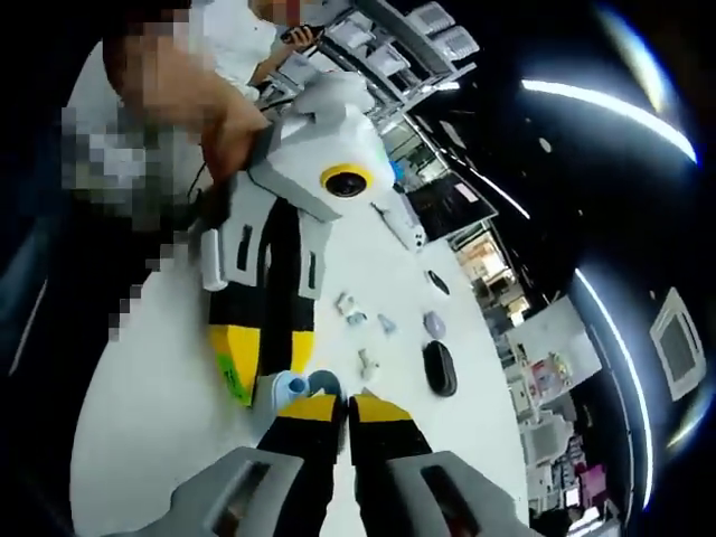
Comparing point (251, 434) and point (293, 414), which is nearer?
point (293, 414)

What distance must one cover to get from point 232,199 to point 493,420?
67.8 cm

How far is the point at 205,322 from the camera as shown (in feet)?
0.426

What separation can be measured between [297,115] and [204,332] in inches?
5.60

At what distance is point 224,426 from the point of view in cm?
10.2

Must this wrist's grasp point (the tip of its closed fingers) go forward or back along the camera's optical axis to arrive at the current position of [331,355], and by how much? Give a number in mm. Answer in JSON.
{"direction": "forward", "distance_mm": 71}

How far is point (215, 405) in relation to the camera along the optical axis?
106mm

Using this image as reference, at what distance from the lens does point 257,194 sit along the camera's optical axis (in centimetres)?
12.3

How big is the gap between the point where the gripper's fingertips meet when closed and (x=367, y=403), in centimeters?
3.1

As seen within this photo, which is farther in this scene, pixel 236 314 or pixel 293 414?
pixel 236 314

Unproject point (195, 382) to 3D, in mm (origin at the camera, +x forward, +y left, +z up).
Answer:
(105, 88, -56)

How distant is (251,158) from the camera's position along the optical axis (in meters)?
0.122

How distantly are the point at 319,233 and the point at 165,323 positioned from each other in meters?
0.123

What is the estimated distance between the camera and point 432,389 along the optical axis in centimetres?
29.6

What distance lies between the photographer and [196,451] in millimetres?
81

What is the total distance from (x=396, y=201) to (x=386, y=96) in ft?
6.451

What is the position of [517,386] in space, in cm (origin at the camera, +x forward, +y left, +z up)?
(207.6, -198.9, -122.7)

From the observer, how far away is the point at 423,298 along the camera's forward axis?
0.466 metres

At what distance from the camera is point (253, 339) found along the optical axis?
0.116 metres

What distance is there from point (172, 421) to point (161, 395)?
0.049 feet

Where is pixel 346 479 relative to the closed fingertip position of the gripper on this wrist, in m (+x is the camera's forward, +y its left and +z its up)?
(0.004, 0.014, -0.091)

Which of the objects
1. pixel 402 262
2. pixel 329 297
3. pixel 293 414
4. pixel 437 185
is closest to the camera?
pixel 293 414

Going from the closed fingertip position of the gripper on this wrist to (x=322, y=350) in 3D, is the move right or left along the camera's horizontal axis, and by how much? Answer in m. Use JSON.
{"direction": "left", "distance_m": 0.034}

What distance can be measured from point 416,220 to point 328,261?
52.2 cm

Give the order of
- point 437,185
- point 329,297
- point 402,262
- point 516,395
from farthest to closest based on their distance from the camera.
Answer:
point 516,395 → point 437,185 → point 402,262 → point 329,297

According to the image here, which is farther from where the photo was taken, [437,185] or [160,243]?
[437,185]

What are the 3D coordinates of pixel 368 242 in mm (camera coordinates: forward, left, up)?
(401, -33, 70)
